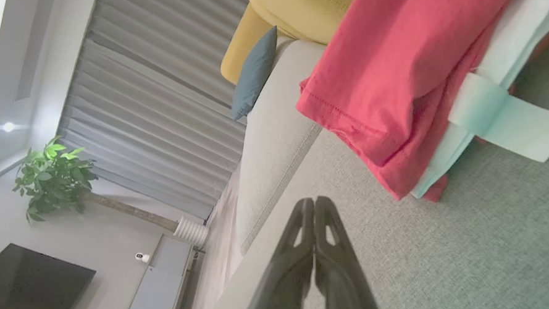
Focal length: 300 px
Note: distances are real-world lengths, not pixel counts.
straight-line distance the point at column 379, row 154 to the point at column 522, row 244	8 centimetres.
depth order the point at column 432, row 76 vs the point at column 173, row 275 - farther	The point at column 173, row 275.
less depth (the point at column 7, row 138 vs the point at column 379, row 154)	The point at column 379, row 154.
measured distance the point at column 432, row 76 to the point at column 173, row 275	314 centimetres.
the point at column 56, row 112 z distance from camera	386 centimetres.
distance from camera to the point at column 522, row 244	12 centimetres.
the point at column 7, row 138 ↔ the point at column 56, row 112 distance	56 centimetres.
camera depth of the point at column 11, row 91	340 centimetres.
